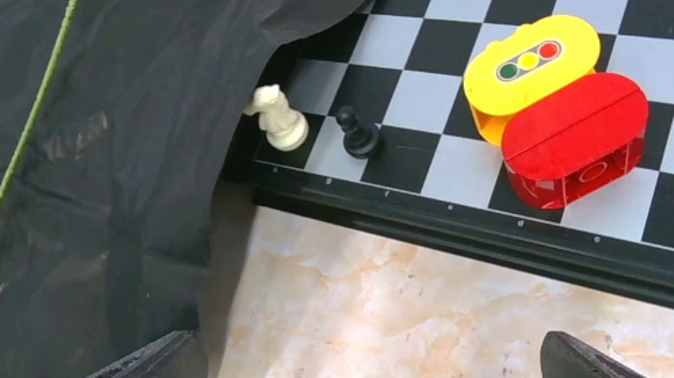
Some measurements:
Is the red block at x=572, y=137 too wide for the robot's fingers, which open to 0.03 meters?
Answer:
yes
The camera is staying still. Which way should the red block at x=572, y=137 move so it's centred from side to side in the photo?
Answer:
left
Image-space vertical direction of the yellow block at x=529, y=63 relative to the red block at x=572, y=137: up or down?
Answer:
up
